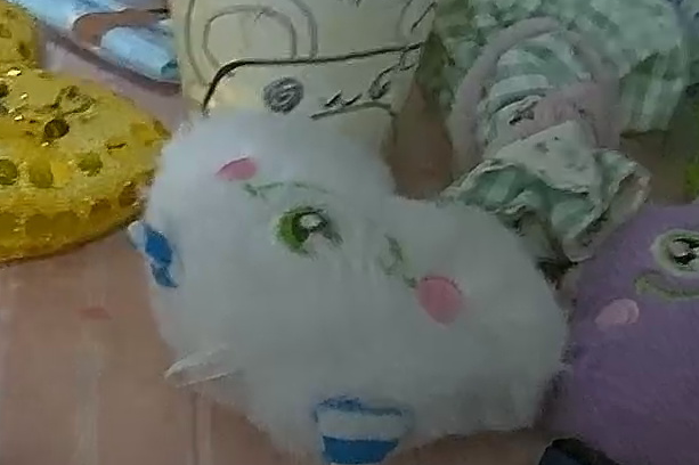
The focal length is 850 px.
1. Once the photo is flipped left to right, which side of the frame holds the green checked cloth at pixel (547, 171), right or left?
left
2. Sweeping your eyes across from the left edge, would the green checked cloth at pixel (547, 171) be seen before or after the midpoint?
after
